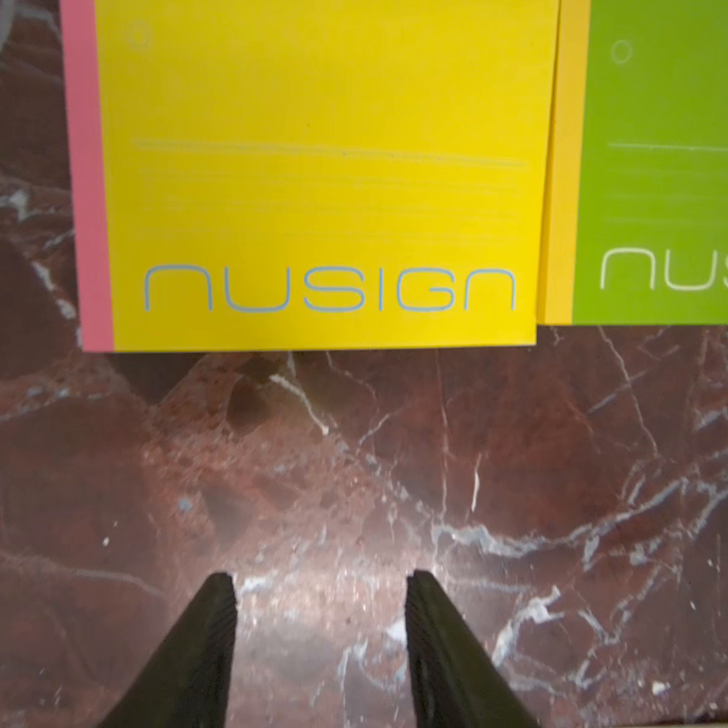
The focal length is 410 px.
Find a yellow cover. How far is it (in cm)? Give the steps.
Pixel: (325, 140)
Edge pixels: (104, 175), (543, 175)
Apparent span = 543 - 104 = 439 px
Physical span ~ 13.7 cm
Distance = focal length * physical span / apparent span = 410 * 13.7 / 439 = 12.8 cm
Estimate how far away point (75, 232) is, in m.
0.12
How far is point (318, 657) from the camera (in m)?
0.15
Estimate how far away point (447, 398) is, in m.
0.14
